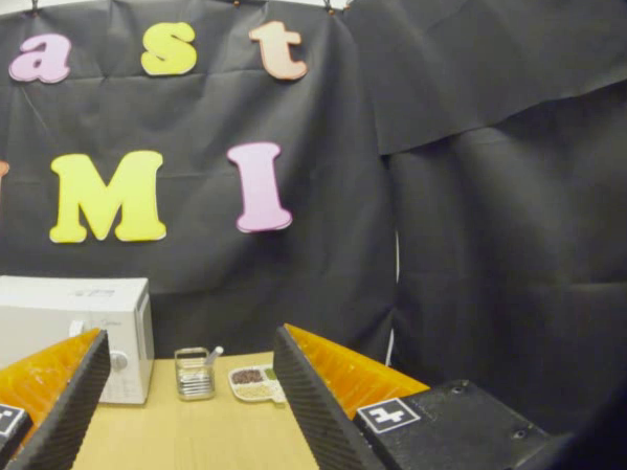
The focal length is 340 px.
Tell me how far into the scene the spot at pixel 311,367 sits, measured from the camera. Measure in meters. 0.120 meters
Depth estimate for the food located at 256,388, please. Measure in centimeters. 62.5 centimeters
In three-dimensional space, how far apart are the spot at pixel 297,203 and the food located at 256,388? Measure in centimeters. 60.8 centimeters
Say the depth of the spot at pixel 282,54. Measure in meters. 1.000 meters
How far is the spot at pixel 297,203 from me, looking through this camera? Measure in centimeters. 101.4 centimeters
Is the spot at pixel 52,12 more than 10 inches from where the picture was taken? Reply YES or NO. YES
